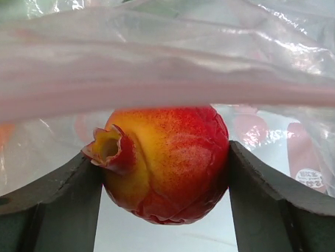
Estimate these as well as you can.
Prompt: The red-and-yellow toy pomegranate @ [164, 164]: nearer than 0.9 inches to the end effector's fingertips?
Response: Nope.

